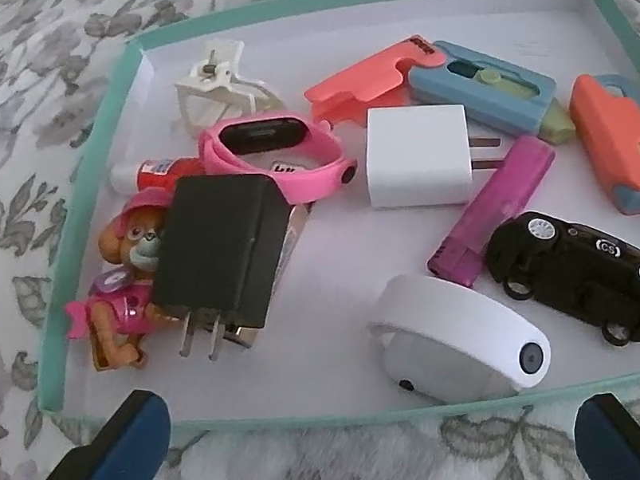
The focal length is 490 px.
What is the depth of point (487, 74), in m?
0.224
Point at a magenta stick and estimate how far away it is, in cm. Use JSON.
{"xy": [492, 208], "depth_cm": 19.8}
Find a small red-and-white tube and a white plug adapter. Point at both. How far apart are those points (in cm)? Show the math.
Small red-and-white tube: pixel (157, 172), depth ≈ 21.8 cm
White plug adapter: pixel (416, 156), depth ≈ 19.3 cm
Gap in the image plane ≈ 12.0 cm
Depth gap = 21.8 - 19.3 = 2.5 cm
Distance = sqrt(gap in the image plane^2 + depth gap^2) = sqrt(12.0^2 + 2.5^2) = 12.3 cm
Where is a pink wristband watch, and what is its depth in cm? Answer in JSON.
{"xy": [272, 152], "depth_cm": 23.4}
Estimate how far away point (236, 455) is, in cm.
17.6
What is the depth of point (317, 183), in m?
0.199
